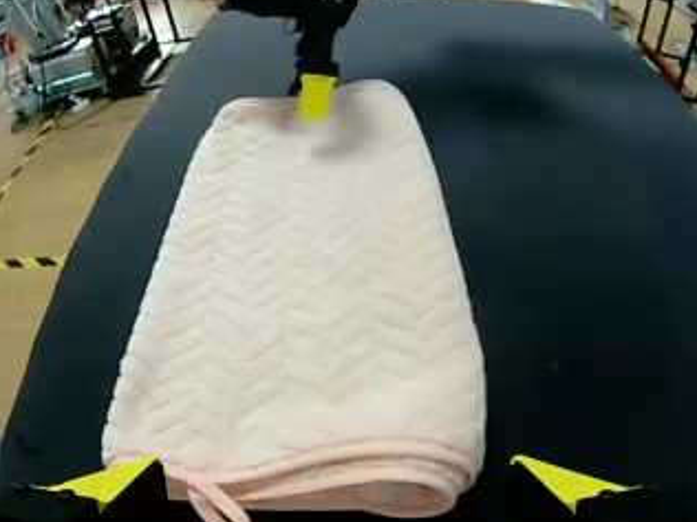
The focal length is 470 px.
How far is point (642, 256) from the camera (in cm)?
30.5
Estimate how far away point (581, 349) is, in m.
0.266
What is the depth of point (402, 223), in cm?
30.9
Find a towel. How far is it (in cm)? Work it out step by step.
Position in the image: (312, 296)
Edge pixels: (132, 327), (466, 291)
Span in pixels = √((466 - 132)² + (327 - 291)²) = 336 px
True span ≈ 20.6 cm
Distance from the camera = focal length × true span / span in pixels = 470 × 20.6 / 336 = 28.8 cm
